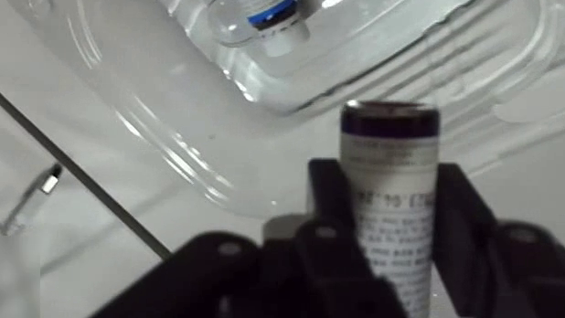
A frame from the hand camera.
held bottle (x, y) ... (391, 164)
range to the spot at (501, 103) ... 331 mm
